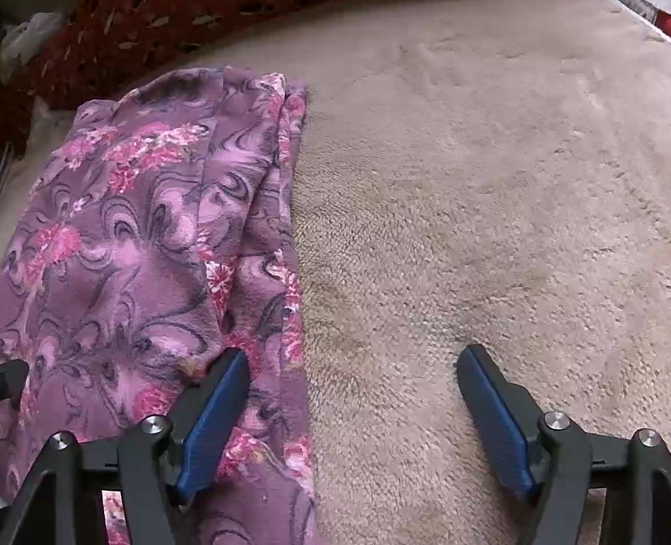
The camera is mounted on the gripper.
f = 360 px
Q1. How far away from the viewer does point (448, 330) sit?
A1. It's 10.9 cm away.

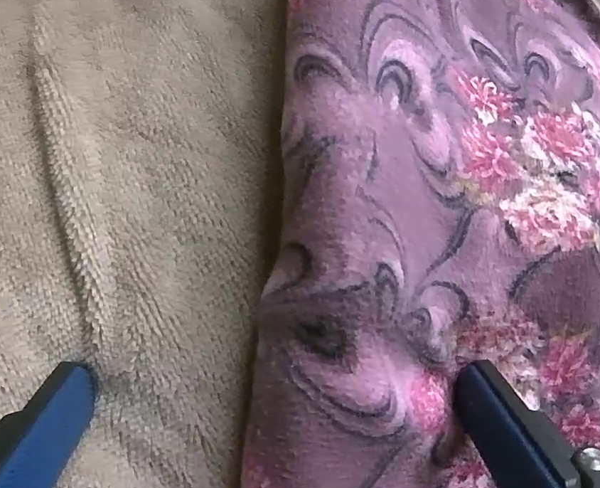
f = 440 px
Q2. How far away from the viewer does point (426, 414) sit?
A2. It's 9.8 cm away.

